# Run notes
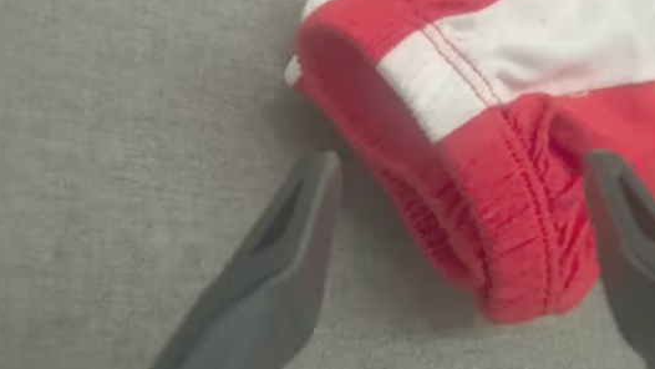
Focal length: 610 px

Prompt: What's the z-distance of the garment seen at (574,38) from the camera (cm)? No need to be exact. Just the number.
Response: 14

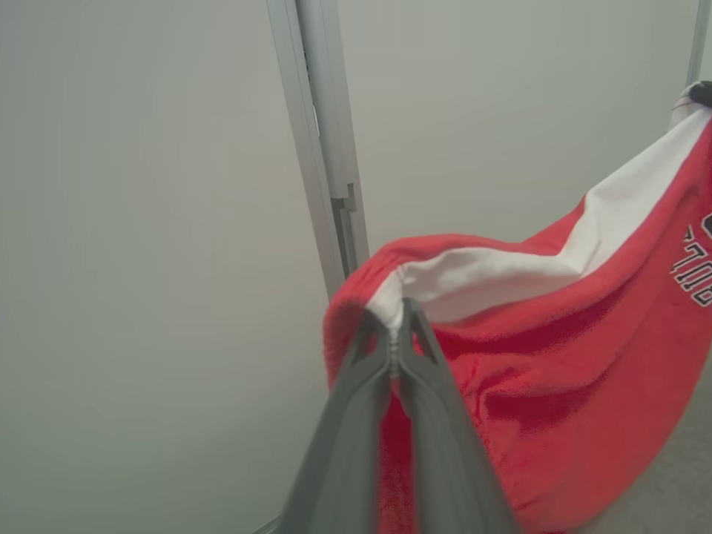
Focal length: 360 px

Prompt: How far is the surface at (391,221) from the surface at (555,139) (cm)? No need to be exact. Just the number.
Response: 40

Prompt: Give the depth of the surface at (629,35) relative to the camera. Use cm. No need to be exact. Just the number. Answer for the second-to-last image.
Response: 14

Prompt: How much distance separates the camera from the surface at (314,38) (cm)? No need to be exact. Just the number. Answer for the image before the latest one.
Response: 14

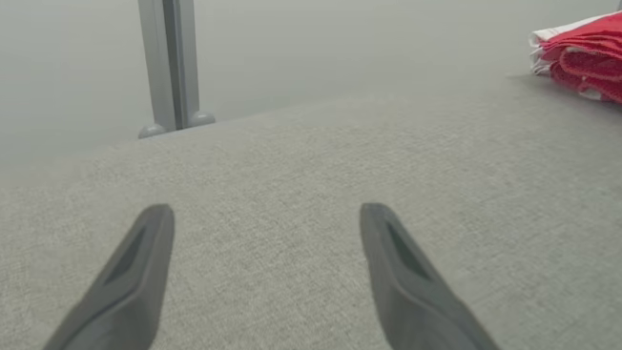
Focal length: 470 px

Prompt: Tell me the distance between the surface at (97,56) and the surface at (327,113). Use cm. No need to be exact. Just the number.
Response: 35

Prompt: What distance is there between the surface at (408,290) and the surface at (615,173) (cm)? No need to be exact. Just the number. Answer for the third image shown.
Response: 27

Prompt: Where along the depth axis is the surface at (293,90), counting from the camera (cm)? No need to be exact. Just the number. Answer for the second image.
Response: 41

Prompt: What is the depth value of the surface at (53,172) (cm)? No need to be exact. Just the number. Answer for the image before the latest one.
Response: 31

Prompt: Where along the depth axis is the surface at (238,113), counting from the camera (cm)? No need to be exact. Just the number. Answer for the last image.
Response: 71

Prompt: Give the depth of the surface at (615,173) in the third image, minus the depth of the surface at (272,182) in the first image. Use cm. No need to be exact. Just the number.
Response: 13

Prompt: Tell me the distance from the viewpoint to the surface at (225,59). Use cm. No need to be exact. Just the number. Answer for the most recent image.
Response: 66

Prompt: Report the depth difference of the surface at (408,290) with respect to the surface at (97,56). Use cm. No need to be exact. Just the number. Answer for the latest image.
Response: -48

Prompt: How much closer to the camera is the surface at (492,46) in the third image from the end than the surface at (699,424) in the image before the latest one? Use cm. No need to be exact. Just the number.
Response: 7

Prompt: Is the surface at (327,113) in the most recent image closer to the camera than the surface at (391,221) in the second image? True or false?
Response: True

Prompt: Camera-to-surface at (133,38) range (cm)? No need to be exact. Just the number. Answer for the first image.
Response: 16

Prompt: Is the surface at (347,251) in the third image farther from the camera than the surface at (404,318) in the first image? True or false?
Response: True

